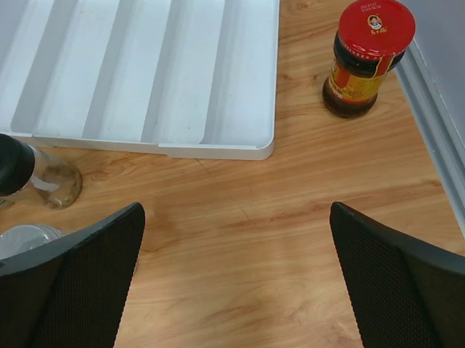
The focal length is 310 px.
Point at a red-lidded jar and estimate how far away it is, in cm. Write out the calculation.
Location: (363, 57)
Opposite edges: (334, 39), (389, 70)
Size in the image = √((389 − 334)² + (70 − 39)²) = 63 px
True size ≈ 6.1 cm
Distance from the camera = focal length × true size / size in the image = 310 × 6.1 / 63 = 30.0 cm
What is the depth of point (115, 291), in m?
0.113
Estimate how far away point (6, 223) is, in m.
0.405
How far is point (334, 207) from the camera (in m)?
0.141
